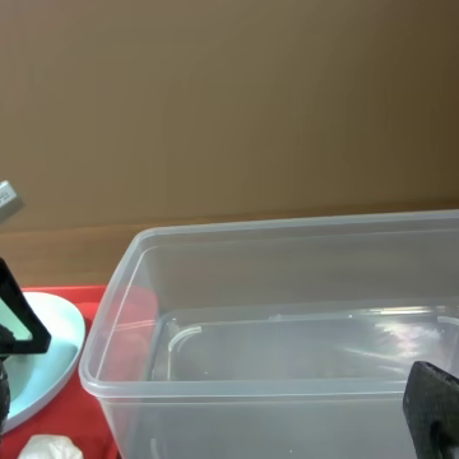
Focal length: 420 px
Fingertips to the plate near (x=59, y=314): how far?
~33.9cm

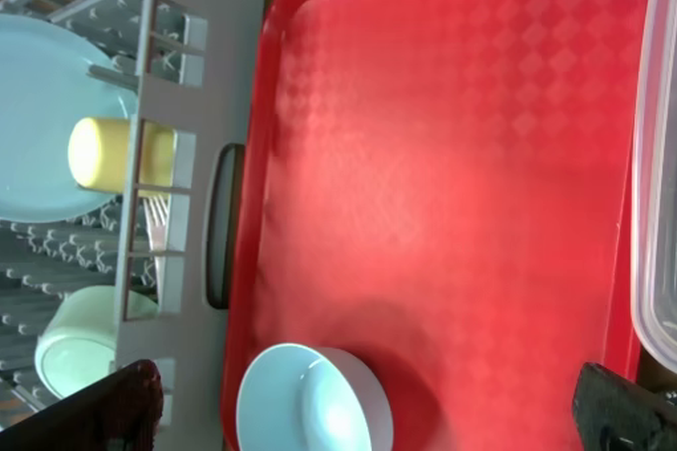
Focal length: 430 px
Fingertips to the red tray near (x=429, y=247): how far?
~19.5cm

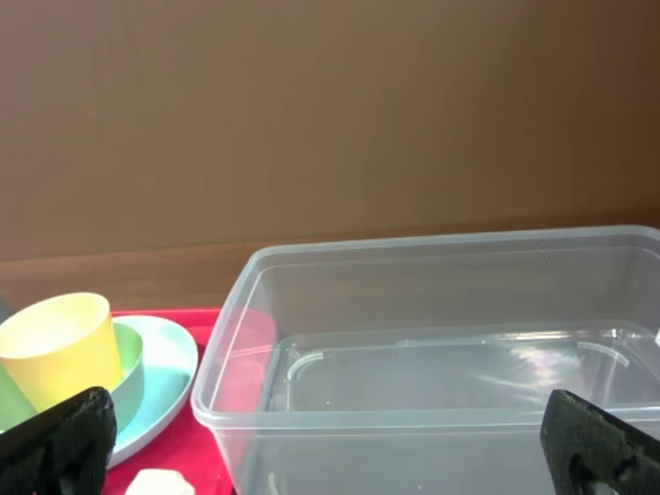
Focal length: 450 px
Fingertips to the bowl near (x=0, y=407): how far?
~32.6cm

